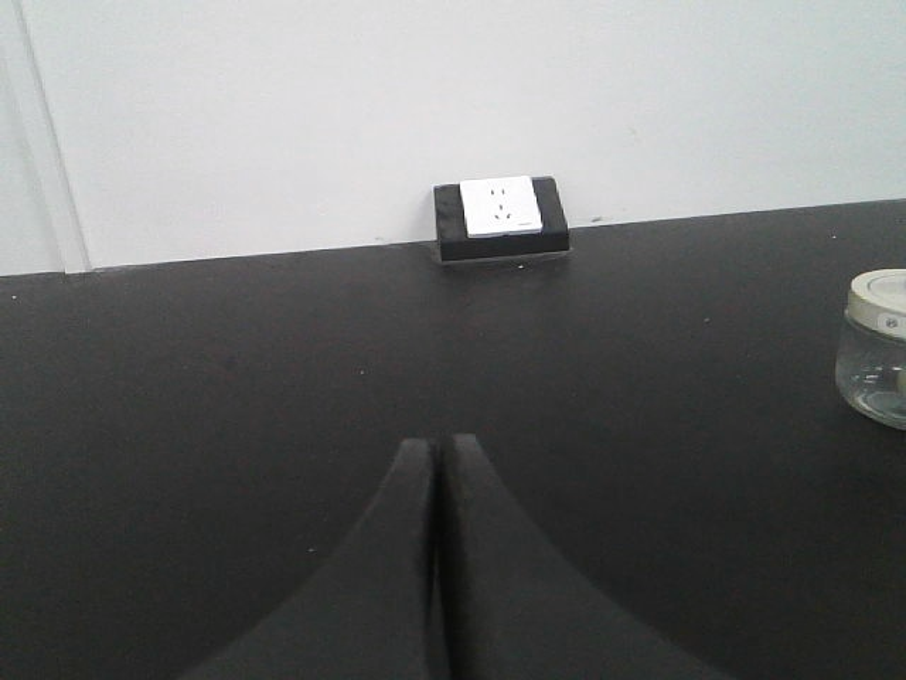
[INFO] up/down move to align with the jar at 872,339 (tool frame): down by 10 cm
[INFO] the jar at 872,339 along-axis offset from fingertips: 27 cm
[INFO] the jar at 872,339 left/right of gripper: right
